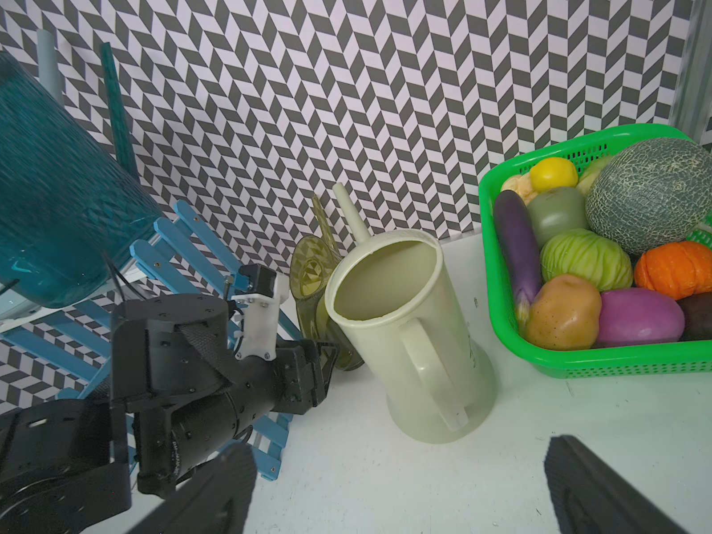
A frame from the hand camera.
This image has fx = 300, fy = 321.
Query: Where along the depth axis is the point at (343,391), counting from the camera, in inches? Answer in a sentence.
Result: I'd estimate 17.1 inches.
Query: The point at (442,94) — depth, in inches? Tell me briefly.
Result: Roughly 17.6 inches from the viewpoint.
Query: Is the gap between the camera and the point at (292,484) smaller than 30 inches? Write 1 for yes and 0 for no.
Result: 1
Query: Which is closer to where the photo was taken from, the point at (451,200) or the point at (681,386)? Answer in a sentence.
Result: I'd say the point at (681,386).
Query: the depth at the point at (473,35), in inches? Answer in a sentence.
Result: I'd estimate 15.8 inches.
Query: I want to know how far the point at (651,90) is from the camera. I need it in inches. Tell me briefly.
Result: Depth: 16.0 inches.
